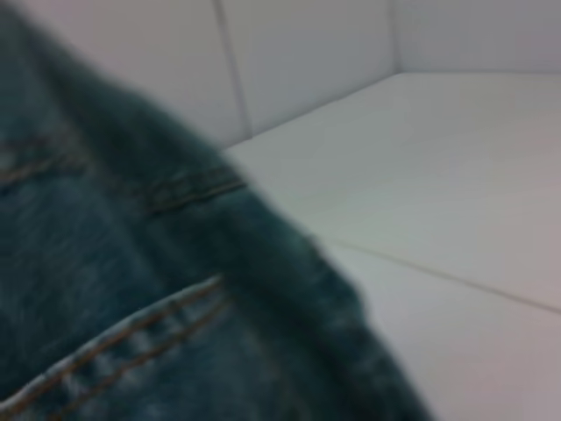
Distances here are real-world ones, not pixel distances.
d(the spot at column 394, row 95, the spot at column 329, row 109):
11.4 centimetres.
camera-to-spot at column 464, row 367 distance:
31.4 centimetres.
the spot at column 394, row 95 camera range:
91.1 centimetres.
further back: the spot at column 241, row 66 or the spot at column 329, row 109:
The spot at column 329, row 109.
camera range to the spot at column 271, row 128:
85.4 centimetres.
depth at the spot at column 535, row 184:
51.4 centimetres.
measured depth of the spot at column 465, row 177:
55.8 centimetres.
